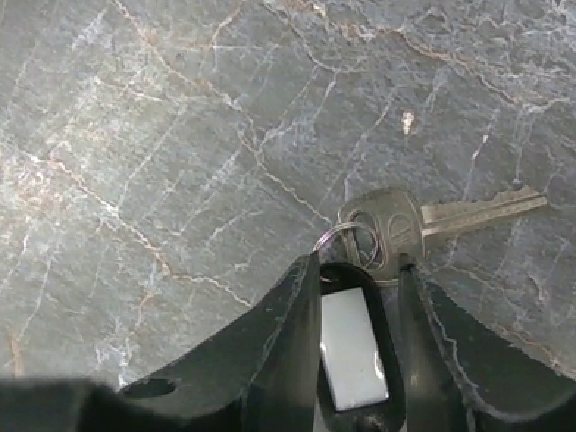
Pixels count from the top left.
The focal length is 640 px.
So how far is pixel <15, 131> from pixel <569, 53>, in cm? 14.0 cm
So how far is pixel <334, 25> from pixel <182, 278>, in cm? 7.4 cm
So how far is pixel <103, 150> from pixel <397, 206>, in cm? 7.4 cm
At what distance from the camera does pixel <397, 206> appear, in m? 0.159 m
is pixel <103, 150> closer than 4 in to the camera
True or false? false
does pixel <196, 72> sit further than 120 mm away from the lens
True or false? true
